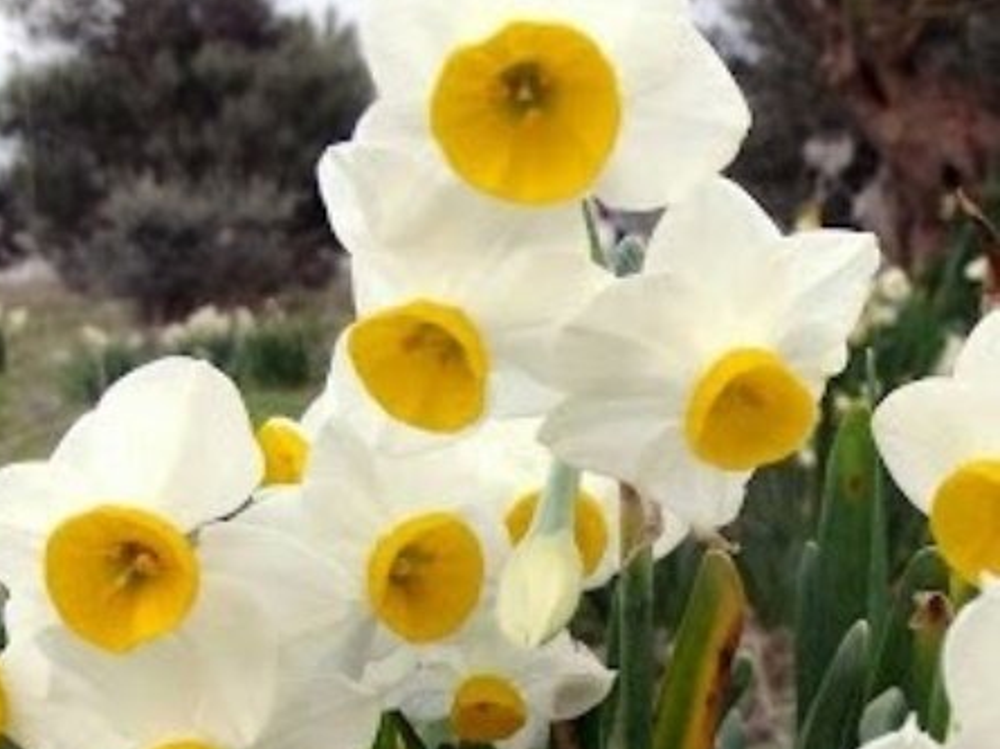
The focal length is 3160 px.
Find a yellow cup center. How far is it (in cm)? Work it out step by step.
Pixel: (526, 113)
Edges: (430, 118), (619, 106)
Span in pixels = √((619 - 430)² + (118 - 106)²) = 189 px
Physical span ≈ 1.9 cm
Distance = focal length · physical span / span in pixels = 3160 · 1.9 / 189 = 31.8 cm
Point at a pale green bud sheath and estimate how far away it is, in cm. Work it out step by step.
Pixel: (544, 565)
Edges: (526, 646), (567, 464)
Span in pixels = √((567 - 526)² + (646 - 464)²) = 187 px
Physical span ≈ 2.0 cm
Distance = focal length · physical span / span in pixels = 3160 · 2.0 / 187 = 33.8 cm
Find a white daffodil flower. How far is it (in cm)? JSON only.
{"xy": [540, 46], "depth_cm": 31.4}
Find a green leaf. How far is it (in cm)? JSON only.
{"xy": [693, 705], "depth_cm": 38.8}
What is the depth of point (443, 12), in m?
0.319
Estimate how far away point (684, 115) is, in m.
0.326
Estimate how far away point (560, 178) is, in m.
0.314
